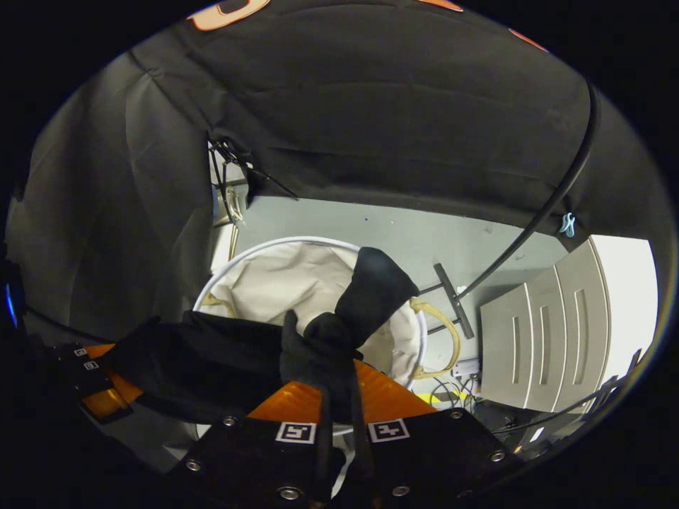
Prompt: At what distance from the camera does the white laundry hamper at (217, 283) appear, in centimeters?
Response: 36.0 cm.

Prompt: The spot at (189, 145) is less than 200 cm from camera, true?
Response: Yep.

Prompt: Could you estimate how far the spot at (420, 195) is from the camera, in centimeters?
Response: 94.1 cm.

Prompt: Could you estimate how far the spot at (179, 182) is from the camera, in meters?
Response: 0.697 m.

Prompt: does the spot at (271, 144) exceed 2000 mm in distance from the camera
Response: Nope.

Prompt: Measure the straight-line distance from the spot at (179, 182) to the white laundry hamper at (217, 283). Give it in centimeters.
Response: 66.6 cm.

